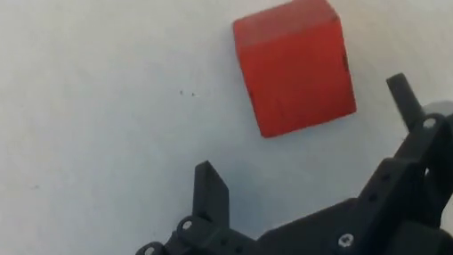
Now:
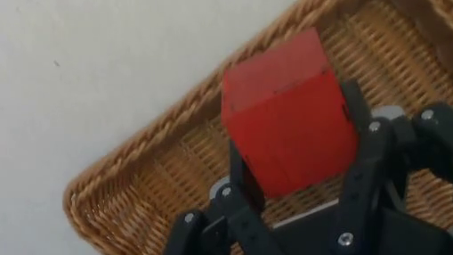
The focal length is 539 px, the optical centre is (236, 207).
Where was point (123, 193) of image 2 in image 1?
out of view
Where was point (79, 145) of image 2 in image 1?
out of view
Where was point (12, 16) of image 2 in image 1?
out of view
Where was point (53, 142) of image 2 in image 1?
out of view
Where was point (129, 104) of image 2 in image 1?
out of view
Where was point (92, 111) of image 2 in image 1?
out of view
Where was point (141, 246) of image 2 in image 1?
out of view
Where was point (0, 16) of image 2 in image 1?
out of view
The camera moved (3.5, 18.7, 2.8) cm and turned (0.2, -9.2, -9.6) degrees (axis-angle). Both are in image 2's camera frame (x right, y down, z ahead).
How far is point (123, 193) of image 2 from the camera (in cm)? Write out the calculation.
In image 1: out of view, so can't triangulate
Depth by eye ≈ 42.9 cm
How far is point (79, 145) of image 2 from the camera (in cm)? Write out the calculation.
In image 1: out of view, so can't triangulate
Depth by eye ≈ 44.5 cm
